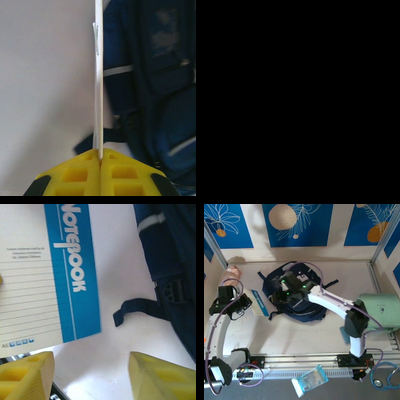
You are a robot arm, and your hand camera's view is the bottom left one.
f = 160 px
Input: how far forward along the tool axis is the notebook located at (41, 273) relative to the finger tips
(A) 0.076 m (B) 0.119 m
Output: B
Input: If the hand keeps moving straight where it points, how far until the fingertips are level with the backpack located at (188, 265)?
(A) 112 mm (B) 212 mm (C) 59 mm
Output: A
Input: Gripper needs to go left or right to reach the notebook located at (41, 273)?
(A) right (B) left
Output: B
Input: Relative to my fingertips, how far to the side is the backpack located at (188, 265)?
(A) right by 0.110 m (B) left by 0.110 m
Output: A
